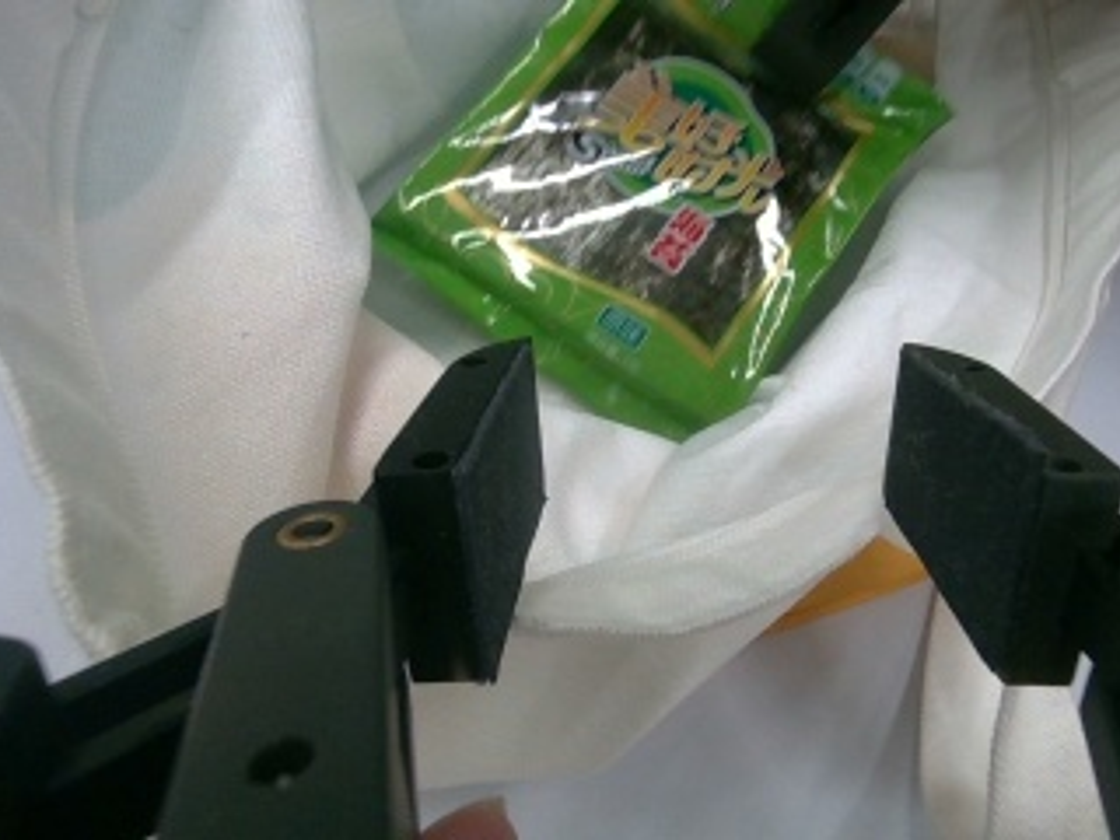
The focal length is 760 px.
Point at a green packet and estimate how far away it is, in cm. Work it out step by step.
Pixel: (624, 218)
Edge pixels: (515, 67), (814, 287)
Size in the image = sqrt((814 - 515)**2 + (287 - 67)**2) = 371 px
Actual size ~ 10.4 cm
Depth = focal length * actual size / size in the image = 760 * 10.4 / 371 = 21.3 cm
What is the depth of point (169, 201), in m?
0.13
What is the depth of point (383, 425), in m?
0.15
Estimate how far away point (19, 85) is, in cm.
10.1
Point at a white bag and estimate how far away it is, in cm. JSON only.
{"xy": [155, 148], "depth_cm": 13.4}
